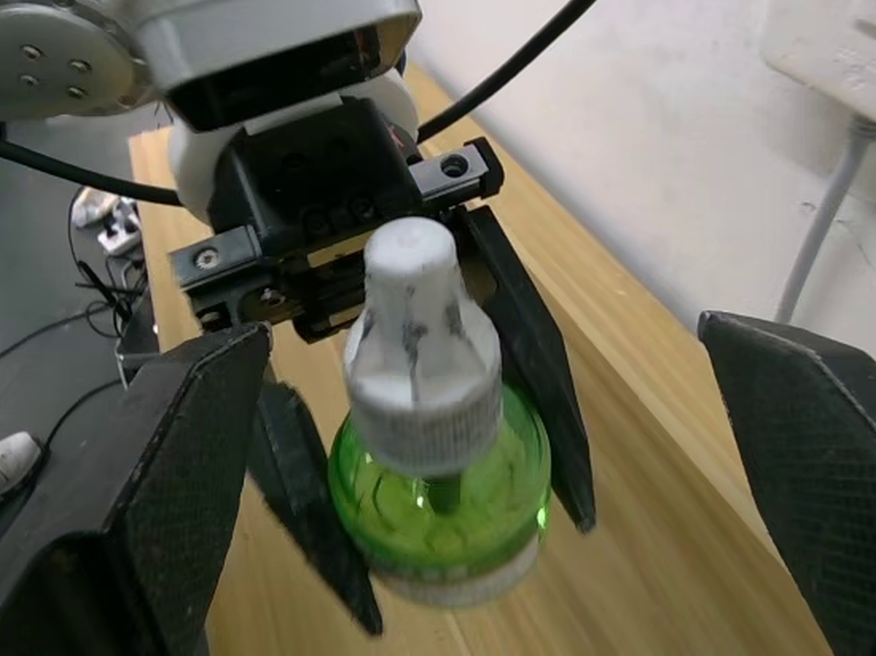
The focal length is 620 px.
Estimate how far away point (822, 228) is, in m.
0.275
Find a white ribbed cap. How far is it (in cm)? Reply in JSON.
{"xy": [421, 320], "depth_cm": 9.5}
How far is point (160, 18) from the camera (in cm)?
8.7
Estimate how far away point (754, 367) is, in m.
0.088
